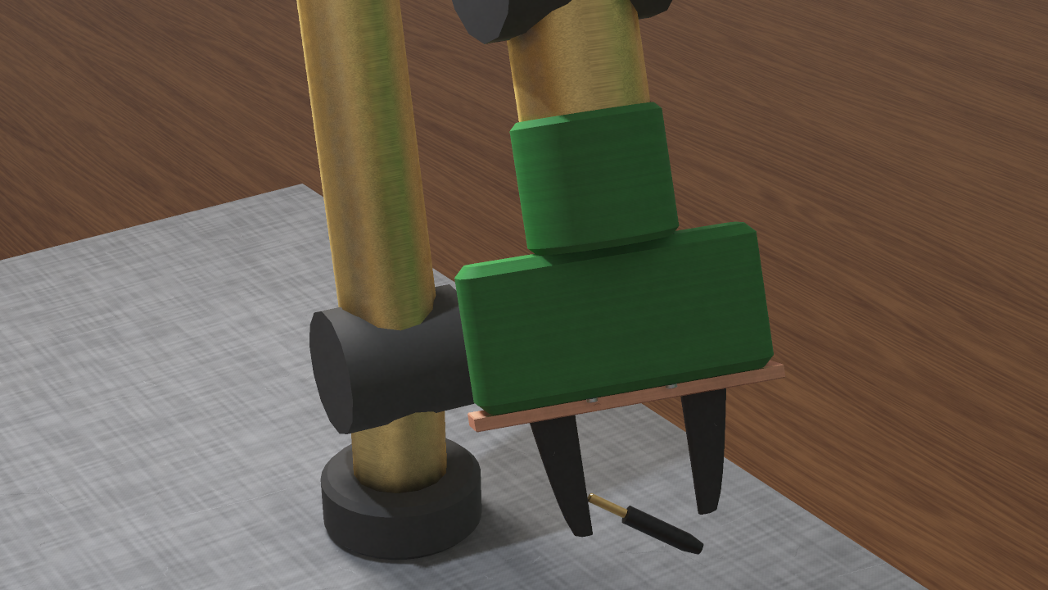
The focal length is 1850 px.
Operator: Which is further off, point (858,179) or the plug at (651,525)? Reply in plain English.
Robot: Of the pair point (858,179) and the plug at (651,525), the one farther out is point (858,179).
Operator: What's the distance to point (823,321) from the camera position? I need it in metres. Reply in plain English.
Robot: From where the picture was taken, point (823,321) is about 2.86 m away.
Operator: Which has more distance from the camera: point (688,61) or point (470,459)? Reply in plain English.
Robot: Comparing how far point (470,459) and point (688,61) are from the camera, the farther is point (688,61).
